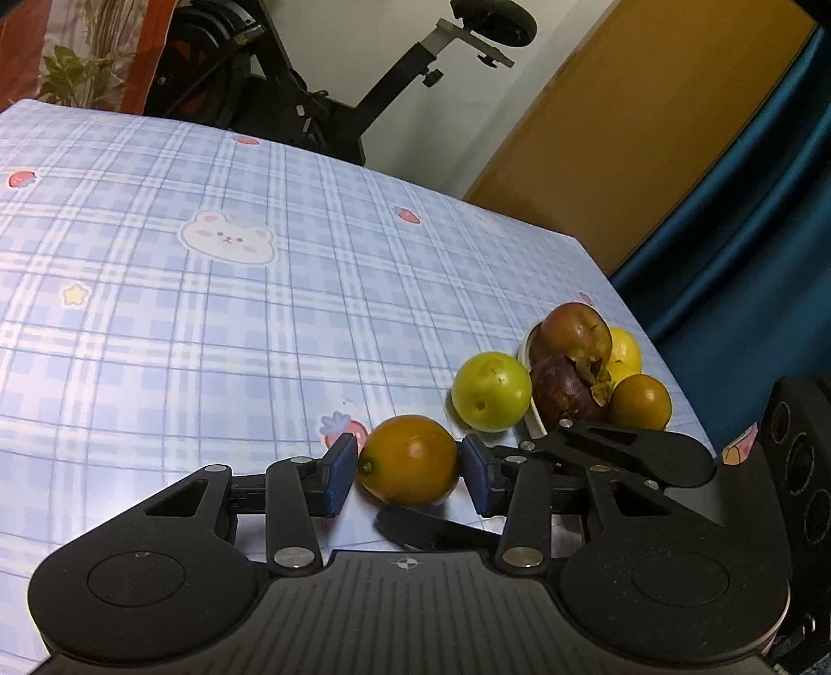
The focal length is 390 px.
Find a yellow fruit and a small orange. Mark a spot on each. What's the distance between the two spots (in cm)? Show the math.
Yellow fruit: pixel (626, 350), depth ≈ 29.1 cm
Small orange: pixel (408, 461), depth ≈ 14.2 cm
Gap across the image ≈ 18.7 cm
Depth gap = 29.1 − 14.2 = 14.9 cm
Total distance = √(gap across the image² + depth gap²) = √(18.7² + 14.9²) = 23.9 cm
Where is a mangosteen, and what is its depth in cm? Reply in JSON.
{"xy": [565, 391], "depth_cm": 21.8}
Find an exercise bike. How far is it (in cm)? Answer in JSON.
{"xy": [311, 98], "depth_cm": 64.5}
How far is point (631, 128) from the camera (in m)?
0.48
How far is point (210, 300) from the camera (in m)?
0.19
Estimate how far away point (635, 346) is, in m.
0.30
